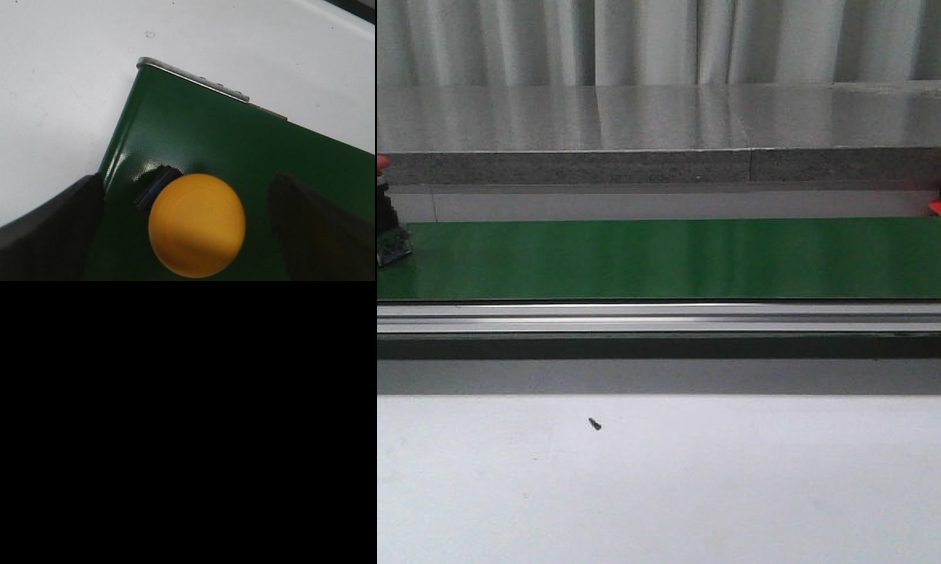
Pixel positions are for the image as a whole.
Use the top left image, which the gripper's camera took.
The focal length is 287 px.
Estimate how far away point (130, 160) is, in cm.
18.1
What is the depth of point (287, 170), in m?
0.201
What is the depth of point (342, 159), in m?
0.211
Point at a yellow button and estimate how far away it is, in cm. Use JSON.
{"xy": [196, 225], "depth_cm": 11.8}
